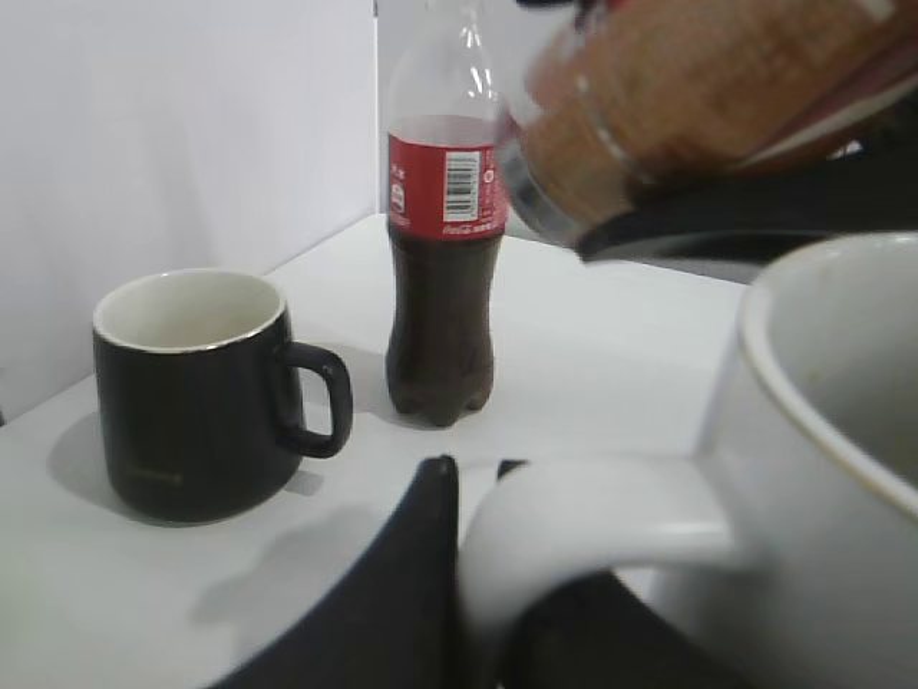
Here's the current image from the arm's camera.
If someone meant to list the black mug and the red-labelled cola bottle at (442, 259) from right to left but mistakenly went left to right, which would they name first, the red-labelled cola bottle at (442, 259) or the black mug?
the black mug
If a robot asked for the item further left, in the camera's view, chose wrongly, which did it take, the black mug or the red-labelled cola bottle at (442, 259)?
the red-labelled cola bottle
